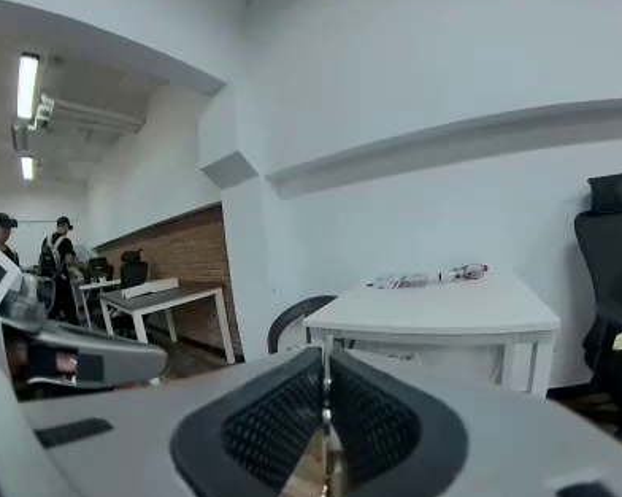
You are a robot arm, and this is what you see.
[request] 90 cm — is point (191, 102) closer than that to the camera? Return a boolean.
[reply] false
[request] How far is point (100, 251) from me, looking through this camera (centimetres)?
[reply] 436.5 cm
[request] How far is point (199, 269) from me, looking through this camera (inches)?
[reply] 89.4 in
